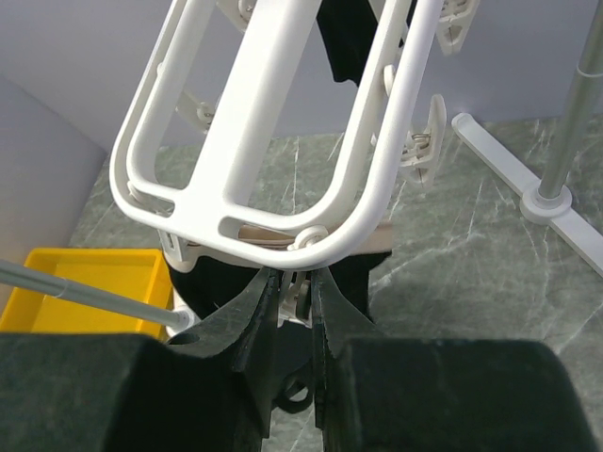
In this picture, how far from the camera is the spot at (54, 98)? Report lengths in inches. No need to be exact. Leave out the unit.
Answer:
31
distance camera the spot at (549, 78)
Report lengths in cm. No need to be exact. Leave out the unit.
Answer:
50
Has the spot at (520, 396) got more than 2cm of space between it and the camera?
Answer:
Yes
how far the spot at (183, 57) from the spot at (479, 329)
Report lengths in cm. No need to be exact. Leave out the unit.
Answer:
46
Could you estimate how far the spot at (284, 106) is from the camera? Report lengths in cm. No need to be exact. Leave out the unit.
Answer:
66
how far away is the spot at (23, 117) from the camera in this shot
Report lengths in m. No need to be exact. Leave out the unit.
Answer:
0.78
